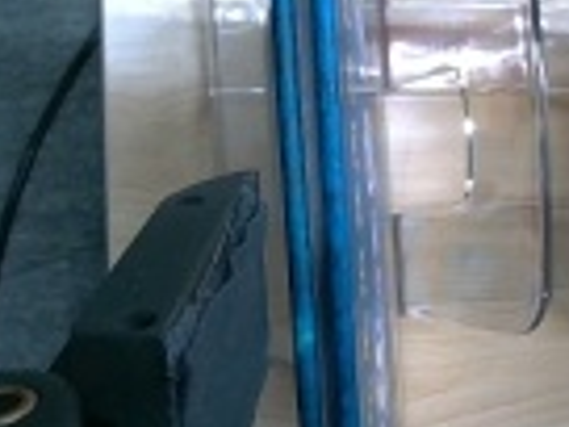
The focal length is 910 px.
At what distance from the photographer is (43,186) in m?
0.990

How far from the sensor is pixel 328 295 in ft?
0.314

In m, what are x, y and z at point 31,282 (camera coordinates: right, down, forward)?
(-0.259, 0.072, 0.985)

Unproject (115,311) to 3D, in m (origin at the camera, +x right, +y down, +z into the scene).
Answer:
(-0.013, 0.008, 0.076)

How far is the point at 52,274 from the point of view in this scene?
99.1cm

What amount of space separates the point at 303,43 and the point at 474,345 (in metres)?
0.348

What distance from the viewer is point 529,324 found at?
296 millimetres

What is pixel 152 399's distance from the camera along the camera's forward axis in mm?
73

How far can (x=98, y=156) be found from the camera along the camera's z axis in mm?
1005

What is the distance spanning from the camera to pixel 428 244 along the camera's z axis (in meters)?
0.407

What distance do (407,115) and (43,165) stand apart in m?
0.652

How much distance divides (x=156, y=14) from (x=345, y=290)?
12.15 inches

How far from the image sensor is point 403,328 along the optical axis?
410mm

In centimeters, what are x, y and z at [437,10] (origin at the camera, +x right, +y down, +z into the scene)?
(7.2, -9.4, 41.8)

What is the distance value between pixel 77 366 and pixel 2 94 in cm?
95.7

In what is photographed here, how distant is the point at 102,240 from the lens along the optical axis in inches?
39.60
